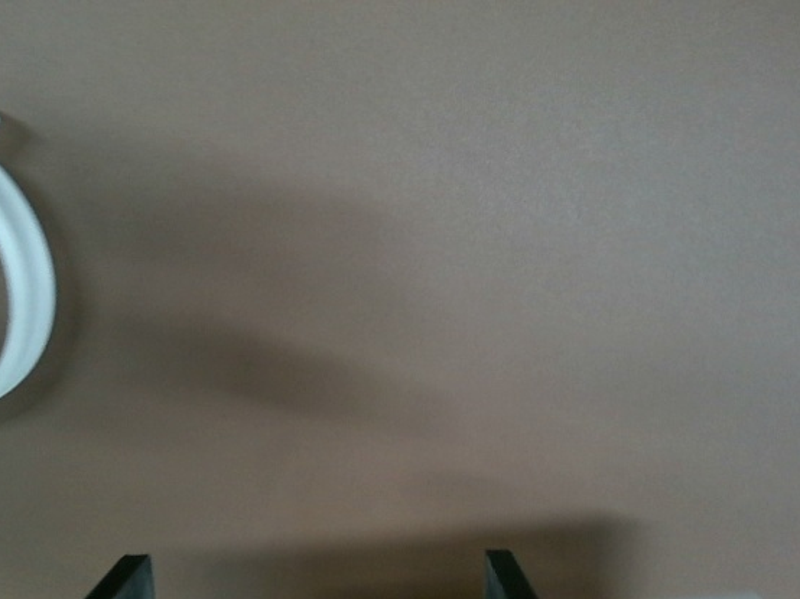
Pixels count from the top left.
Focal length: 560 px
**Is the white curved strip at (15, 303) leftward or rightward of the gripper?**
Left.

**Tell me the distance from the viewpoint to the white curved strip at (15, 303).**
About 25.6 centimeters.

